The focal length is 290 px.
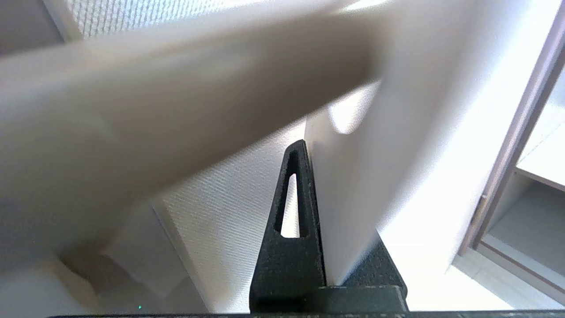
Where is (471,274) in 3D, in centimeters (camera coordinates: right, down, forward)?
(67.4, 40.0, 102.0)

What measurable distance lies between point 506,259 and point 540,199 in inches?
13.23

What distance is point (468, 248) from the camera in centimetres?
107.5

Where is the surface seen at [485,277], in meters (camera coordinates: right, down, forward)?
(0.711, 0.403, 1.004)

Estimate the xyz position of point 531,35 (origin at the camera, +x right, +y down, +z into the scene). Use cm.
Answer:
(47.7, -24.8, 54.9)

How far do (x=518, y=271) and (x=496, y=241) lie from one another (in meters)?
0.12

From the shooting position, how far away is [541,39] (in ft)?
1.94

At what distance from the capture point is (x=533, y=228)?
108.1cm

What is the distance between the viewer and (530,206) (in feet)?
3.74

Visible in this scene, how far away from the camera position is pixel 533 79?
659mm

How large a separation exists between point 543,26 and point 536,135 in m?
0.38

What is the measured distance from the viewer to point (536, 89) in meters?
0.68

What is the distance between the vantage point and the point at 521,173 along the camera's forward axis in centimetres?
84.8

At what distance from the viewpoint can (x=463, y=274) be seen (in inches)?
40.34

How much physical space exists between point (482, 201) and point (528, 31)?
51.8cm

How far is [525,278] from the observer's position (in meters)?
0.97

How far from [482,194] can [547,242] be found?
435 mm

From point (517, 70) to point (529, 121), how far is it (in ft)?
0.74
